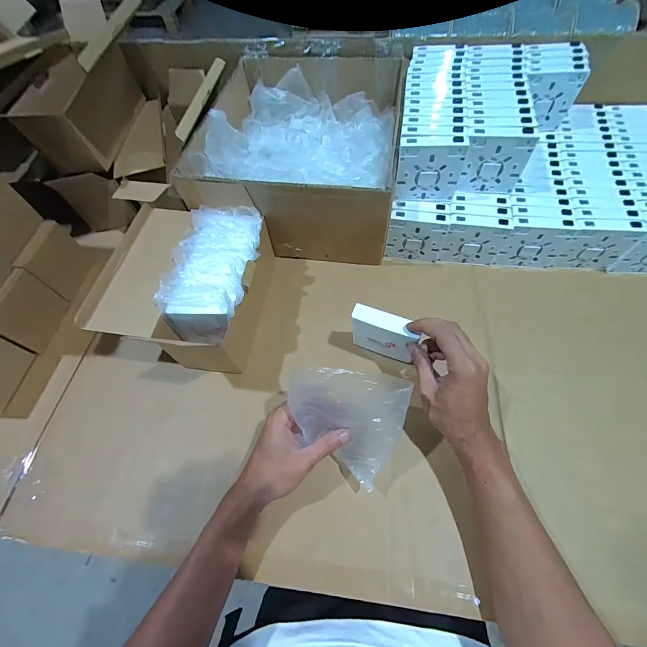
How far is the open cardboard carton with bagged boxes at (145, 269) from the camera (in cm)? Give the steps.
Edges: (83, 300), (251, 347)
True size: about 25.7 cm
Size in pixels = sqrt((251 - 83)^2 + (347 - 300)^2) = 174 px
Focal length: about 320 px
Distance from the camera = focal length * true size / size in pixels = 320 * 25.7 / 174 = 47.3 cm
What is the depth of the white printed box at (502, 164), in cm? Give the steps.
Edges: (456, 190), (536, 128)
True size: about 14.3 cm
Size in pixels = sqrt((536 - 456)^2 + (190 - 128)^2) = 101 px
Distance from the camera = focal length * true size / size in pixels = 320 * 14.3 / 101 = 45.3 cm
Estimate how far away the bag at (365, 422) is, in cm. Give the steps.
Edges: (287, 402), (410, 402)
True size: about 13.3 cm
Size in pixels = 410 - 287 = 123 px
Distance from the camera = focal length * true size / size in pixels = 320 * 13.3 / 123 = 34.6 cm
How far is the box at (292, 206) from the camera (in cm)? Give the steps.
Edges: (170, 176), (392, 176)
True size: about 38.4 cm
Size in pixels = 392 - 170 = 222 px
Distance from the camera = focal length * true size / size in pixels = 320 * 38.4 / 222 = 55.4 cm
